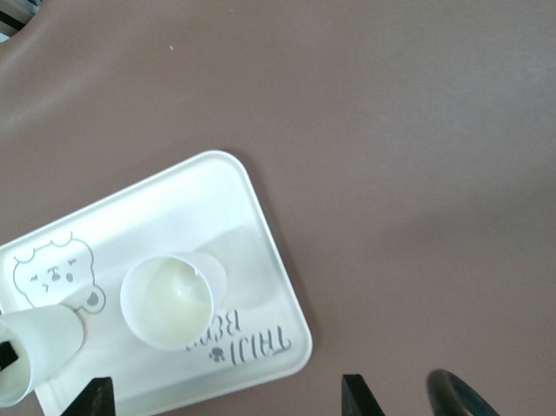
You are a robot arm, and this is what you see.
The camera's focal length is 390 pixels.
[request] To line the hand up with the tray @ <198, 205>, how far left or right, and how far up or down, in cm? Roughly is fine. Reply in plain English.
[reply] That's 4 cm left and 7 cm up.
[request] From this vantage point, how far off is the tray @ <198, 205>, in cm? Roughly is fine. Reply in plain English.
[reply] Estimated at 37 cm.
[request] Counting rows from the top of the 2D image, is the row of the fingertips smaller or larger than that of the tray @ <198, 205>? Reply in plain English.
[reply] The row number is larger for the fingertips.
